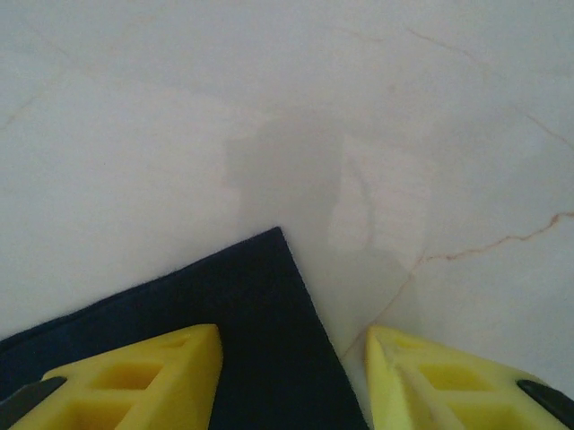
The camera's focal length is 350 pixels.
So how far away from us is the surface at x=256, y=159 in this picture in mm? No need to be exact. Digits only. 88
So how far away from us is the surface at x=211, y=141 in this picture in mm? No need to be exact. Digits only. 88
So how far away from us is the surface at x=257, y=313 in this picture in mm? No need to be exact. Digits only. 93
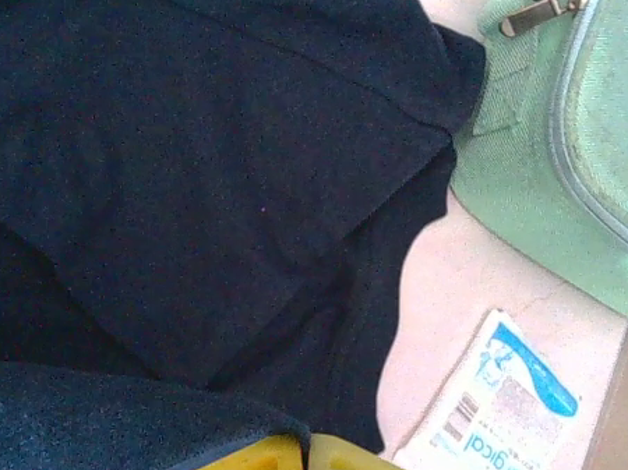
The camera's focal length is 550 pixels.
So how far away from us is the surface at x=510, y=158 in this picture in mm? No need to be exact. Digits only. 278
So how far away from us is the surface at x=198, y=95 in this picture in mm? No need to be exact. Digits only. 262
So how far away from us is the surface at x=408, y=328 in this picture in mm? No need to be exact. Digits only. 308
